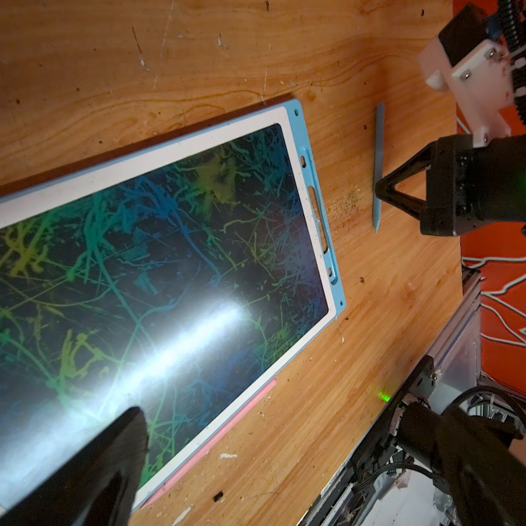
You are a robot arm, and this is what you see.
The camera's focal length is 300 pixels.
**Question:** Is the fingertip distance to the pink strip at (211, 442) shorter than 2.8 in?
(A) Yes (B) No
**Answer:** B

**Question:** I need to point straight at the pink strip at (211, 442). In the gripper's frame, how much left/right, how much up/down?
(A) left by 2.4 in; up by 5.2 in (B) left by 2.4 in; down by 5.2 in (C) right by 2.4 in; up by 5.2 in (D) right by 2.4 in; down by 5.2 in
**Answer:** B

